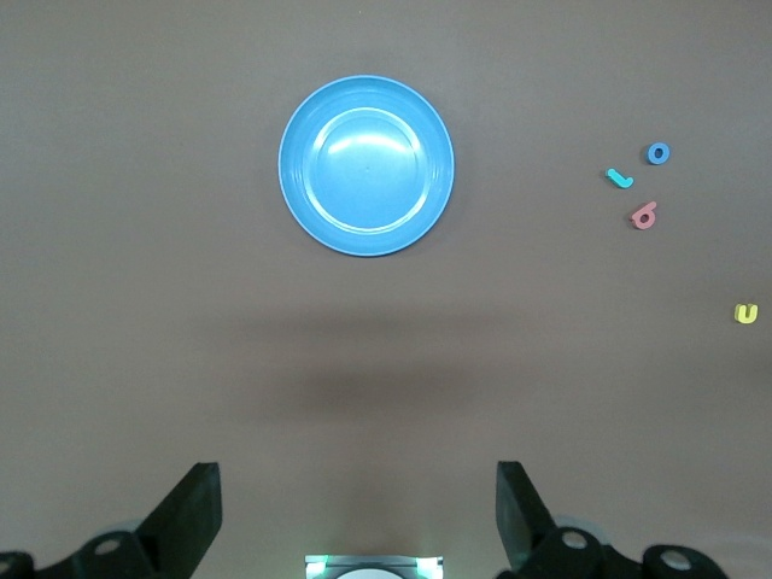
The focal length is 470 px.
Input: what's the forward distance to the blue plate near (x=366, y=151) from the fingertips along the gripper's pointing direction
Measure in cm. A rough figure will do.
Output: 40 centimeters from the fingertips.
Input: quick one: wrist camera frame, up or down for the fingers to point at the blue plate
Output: The gripper should go up.
